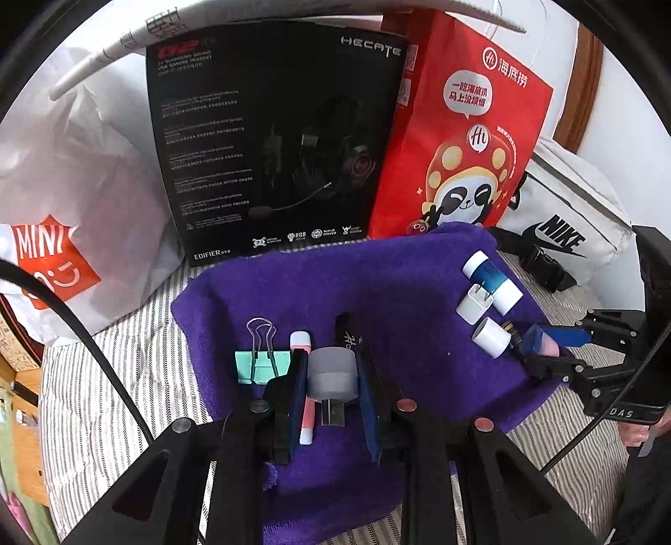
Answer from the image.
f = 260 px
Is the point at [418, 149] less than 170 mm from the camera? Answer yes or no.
no

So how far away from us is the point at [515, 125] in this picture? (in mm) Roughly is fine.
203

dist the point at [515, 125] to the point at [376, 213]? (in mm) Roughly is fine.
221

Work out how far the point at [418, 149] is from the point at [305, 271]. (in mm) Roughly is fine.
161

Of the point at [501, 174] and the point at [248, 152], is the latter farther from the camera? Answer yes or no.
no

